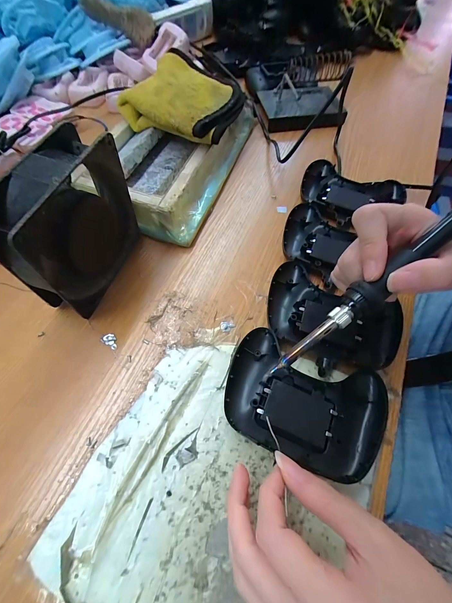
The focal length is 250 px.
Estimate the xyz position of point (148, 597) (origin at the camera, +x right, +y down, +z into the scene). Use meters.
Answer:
(-0.051, 0.192, 0.156)

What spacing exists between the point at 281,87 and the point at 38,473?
0.584 meters

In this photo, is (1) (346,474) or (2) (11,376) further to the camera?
(2) (11,376)

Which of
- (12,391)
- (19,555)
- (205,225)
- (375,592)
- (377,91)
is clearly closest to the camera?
(375,592)

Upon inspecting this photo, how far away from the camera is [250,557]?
5.11 inches

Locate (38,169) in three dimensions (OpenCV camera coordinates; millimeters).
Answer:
(-128, -89, 167)

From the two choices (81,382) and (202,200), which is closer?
(81,382)

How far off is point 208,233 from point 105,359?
0.597ft

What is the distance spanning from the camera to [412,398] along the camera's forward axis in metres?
0.325

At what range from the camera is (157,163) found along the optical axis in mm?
327

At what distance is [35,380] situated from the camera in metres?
0.219

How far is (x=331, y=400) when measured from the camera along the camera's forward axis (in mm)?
214

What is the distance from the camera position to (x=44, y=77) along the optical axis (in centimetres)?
41.1

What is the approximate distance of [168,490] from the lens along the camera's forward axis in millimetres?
184

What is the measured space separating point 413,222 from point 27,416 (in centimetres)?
32.6

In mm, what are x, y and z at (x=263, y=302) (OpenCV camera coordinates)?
(38, 2, 267)

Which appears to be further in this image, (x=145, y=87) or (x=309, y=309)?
(x=145, y=87)

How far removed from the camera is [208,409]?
0.213 metres

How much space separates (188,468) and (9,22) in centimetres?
71.7

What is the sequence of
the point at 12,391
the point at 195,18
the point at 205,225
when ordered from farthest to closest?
the point at 195,18 → the point at 205,225 → the point at 12,391

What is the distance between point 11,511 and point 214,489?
0.150m

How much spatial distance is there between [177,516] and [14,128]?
0.516 metres

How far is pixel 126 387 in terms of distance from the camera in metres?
0.219
